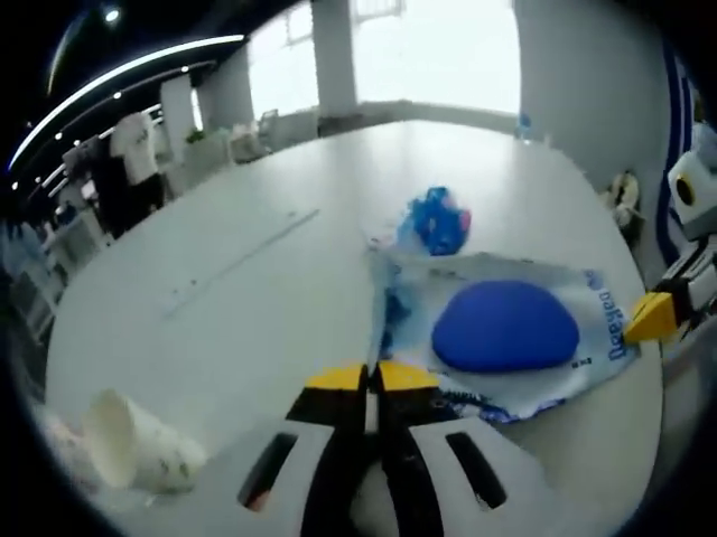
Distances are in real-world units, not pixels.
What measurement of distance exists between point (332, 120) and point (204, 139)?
132.8cm

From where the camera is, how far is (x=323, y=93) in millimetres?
2335

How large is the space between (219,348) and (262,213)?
0.917 ft

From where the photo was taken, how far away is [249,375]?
0.534 feet

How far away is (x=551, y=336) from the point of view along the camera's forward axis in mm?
110

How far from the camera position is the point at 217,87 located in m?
3.230

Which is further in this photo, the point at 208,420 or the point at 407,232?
the point at 407,232

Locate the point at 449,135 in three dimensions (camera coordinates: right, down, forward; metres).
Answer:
(0.396, -0.617, 0.989)

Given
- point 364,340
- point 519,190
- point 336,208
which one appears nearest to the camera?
point 364,340

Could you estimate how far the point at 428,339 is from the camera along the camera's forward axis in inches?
5.28

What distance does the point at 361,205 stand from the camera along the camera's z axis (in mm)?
387

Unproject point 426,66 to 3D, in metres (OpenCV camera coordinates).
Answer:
(0.530, -1.796, 1.573)

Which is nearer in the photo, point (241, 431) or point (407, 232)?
point (241, 431)

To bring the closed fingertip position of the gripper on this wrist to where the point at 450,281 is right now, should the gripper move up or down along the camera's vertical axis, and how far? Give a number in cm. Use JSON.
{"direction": "up", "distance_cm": 3.7}

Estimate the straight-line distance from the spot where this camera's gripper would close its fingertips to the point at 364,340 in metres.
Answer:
0.066

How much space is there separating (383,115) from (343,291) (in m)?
2.304

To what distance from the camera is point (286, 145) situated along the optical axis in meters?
2.168

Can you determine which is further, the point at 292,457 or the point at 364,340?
the point at 364,340

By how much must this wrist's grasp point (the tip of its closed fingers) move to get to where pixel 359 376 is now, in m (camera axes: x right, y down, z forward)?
(-0.001, 0.000, -0.028)

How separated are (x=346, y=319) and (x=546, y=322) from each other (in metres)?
0.161

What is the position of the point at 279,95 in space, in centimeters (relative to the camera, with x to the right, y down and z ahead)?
(-133.2, -251.4, 274.0)

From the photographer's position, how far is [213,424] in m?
0.123

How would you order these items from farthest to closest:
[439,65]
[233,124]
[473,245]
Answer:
[233,124]
[439,65]
[473,245]

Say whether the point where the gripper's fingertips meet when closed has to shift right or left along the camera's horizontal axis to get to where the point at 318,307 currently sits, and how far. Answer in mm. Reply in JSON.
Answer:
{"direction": "left", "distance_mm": 44}

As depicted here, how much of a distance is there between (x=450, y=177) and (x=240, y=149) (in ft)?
9.403

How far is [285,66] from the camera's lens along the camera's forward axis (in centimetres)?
237.3

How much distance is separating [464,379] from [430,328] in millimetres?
40
